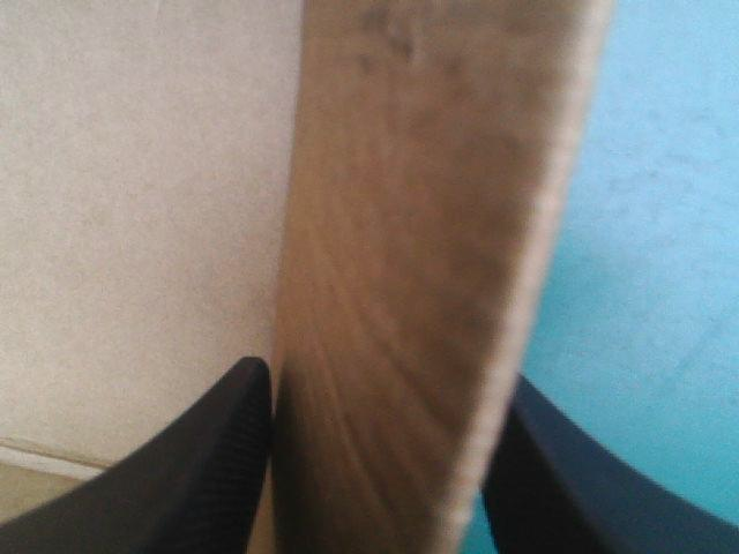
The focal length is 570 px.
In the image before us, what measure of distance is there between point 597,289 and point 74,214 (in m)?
0.136

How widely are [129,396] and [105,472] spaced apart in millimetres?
94

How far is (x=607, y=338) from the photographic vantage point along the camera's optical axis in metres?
0.146

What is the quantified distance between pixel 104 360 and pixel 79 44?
0.276ft

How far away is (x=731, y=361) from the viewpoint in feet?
0.473

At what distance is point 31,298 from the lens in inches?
6.24

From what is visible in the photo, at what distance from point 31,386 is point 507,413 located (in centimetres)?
13.8

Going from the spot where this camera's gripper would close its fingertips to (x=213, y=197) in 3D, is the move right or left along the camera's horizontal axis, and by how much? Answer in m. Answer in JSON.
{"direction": "left", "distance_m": 0.041}

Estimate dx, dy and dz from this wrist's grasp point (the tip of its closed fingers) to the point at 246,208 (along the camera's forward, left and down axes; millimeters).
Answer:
(25, 33, -43)

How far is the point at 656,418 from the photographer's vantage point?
0.492 ft

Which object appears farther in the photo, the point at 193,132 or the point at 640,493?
the point at 193,132

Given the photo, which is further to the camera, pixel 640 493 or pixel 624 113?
pixel 624 113

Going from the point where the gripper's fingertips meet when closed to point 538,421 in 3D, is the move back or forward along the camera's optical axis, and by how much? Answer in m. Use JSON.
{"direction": "back", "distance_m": 0.030}

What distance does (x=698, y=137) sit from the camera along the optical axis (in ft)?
0.432

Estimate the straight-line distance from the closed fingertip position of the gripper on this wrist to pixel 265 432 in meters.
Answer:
0.024

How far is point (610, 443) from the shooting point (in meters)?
0.153

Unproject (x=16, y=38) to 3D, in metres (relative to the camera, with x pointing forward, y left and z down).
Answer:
(0.142, 0.087, -0.052)

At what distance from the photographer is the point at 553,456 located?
83mm

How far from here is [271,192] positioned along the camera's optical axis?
14.5 centimetres

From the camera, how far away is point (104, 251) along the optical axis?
15.4 centimetres

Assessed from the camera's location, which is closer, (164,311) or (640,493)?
(640,493)

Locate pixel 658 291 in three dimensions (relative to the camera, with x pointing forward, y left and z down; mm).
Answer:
(142, -72, 10)

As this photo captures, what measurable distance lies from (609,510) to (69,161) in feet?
0.469

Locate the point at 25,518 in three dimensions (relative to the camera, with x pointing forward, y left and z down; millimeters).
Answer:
(64, 38, 30)

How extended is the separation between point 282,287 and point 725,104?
0.369ft
